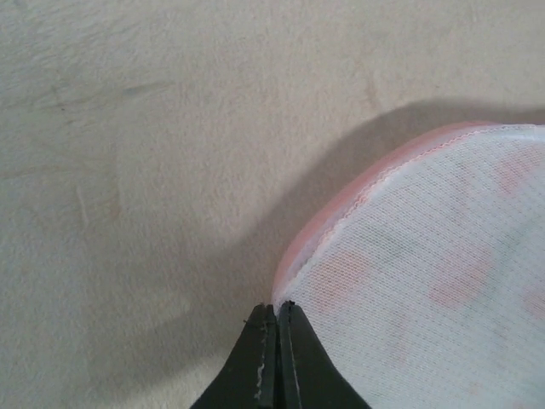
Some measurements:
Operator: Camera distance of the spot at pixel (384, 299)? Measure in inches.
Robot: Depth: 4.5 in.
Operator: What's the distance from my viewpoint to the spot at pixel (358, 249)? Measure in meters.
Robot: I'd say 0.108 m.
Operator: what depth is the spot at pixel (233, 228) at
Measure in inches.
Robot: Looks like 4.0 in.
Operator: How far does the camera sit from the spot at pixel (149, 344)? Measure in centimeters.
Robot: Estimated at 9.7 cm.
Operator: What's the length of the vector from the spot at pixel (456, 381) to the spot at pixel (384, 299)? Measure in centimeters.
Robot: Estimated: 4.9 cm.
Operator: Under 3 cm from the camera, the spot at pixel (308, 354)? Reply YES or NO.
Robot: NO
